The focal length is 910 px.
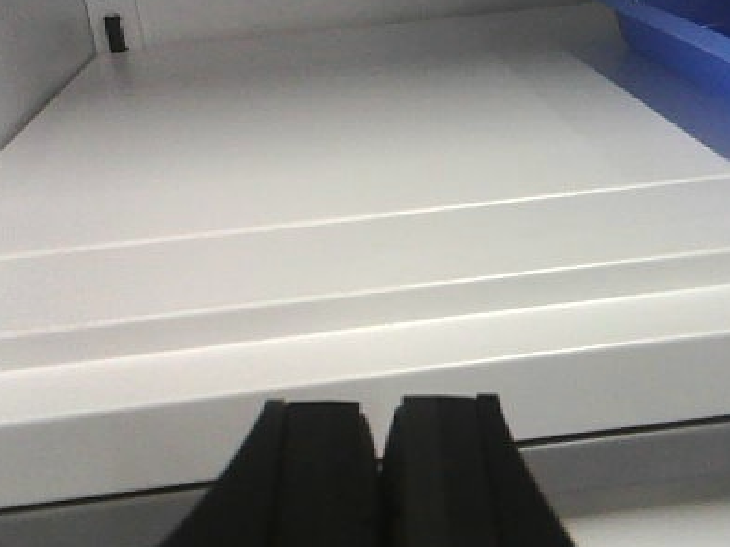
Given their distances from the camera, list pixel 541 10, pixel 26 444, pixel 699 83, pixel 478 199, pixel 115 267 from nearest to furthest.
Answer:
pixel 26 444
pixel 115 267
pixel 478 199
pixel 699 83
pixel 541 10

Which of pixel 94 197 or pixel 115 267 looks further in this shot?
pixel 94 197

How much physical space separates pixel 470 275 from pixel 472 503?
160 millimetres

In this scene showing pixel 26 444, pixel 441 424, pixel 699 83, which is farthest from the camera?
pixel 699 83

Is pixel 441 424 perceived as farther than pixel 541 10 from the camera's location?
No

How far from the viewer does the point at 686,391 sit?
0.231 meters

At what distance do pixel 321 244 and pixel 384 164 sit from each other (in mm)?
76

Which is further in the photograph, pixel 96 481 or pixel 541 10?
pixel 541 10

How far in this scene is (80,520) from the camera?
0.232 m

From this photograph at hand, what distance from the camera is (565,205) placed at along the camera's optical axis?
291 mm

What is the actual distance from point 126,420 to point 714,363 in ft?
0.476

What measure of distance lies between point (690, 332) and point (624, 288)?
0.024m

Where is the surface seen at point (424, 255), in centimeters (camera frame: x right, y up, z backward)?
(1.8, 0.5, -26.5)

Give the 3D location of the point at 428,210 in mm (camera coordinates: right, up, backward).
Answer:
(21, 21, -298)

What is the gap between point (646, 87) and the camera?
1.333 feet

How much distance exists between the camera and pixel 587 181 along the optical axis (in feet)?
1.008

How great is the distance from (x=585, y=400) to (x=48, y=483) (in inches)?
5.23

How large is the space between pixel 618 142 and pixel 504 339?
0.141 m

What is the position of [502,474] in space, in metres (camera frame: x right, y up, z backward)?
(0.015, -0.021, -0.097)

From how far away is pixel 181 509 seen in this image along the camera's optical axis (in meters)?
0.232

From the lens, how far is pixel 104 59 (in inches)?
23.21

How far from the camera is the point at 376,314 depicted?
0.801 ft

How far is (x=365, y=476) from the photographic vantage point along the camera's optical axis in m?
0.099
